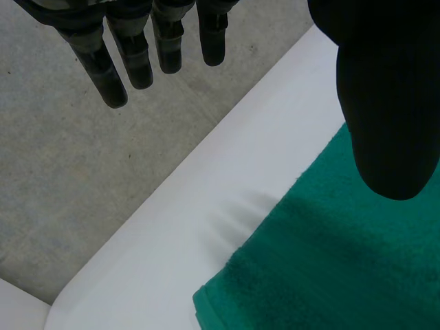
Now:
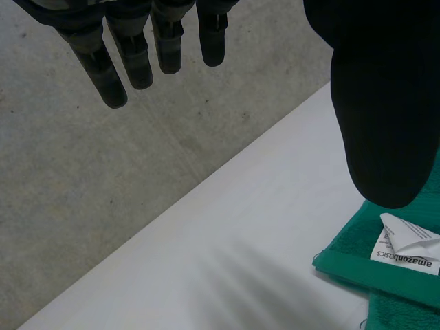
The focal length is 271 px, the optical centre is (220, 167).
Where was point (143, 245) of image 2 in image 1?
[170, 191]
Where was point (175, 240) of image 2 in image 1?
[204, 178]
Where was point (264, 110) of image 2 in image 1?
[272, 39]
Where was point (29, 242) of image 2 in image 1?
[58, 205]
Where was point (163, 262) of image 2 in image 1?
[196, 198]
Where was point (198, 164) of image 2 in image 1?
[211, 106]
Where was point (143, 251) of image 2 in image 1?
[172, 195]
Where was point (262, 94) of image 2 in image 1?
[268, 21]
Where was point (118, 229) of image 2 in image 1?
[142, 183]
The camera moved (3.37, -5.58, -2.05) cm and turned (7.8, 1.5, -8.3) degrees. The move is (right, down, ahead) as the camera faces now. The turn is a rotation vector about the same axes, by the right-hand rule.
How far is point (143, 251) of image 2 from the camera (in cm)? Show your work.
Match in image 1: (172, 195)
Lens distortion: small
With the camera's turn undone = (172, 195) rotated by (-7.8, -1.5, 8.3) degrees = (157, 225)
Disparity in y = 225 − 251 = -26 px
Pixels from centre = 225 − 167 = 58 px
Depth = (focal length × move down − pixels from centre × move ahead) / disparity = (271 × (-5.58) − 58 × (-2.05)) / (-26) = (-1512.18 − (-118.9)) / (-26) = -1393.28 / (-26) = 53.6 cm
